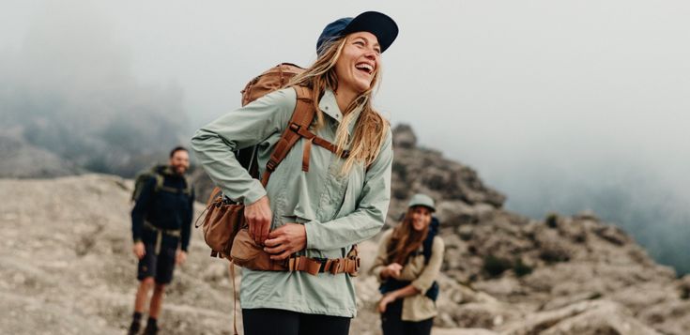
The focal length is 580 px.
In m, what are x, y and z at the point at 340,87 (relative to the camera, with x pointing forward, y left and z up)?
(3.36, 0.03, 0.47)

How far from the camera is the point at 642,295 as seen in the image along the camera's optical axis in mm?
44281

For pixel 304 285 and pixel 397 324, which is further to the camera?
pixel 397 324

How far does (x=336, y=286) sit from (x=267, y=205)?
598 millimetres

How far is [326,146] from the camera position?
124 inches

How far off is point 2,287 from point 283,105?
421 inches

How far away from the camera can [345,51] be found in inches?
132

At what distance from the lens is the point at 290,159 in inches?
123

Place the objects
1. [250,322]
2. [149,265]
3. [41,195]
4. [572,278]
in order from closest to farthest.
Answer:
[250,322] → [149,265] → [41,195] → [572,278]

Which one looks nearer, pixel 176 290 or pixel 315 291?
pixel 315 291

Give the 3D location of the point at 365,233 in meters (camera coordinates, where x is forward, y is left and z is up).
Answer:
(3.23, -0.12, -0.37)

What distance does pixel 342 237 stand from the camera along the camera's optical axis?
3121mm

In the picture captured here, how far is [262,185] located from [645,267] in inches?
3096

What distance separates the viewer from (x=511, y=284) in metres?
62.9

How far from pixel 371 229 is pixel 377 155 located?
1.46 ft

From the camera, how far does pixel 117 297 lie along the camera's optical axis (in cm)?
1217

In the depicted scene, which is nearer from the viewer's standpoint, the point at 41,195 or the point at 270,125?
the point at 270,125

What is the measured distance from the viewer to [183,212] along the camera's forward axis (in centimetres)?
1005

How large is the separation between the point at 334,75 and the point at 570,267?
71.3 m

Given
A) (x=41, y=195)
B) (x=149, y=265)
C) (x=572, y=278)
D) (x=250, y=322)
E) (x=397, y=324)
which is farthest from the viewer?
(x=572, y=278)

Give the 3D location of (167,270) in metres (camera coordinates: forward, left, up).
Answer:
(9.95, 3.07, -1.78)

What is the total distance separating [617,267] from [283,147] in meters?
73.4

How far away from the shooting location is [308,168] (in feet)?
10.1
